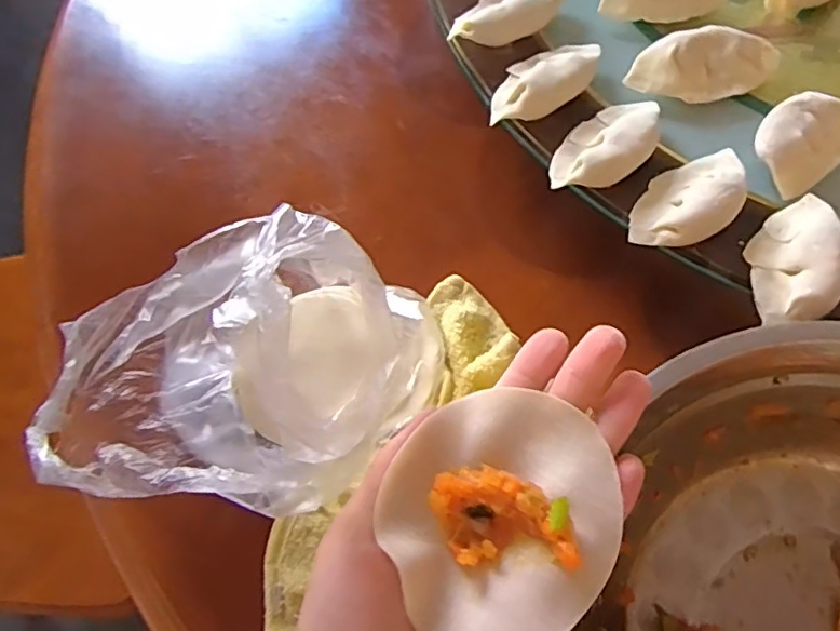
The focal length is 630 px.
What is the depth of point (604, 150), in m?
0.311
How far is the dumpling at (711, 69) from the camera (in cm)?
34.1
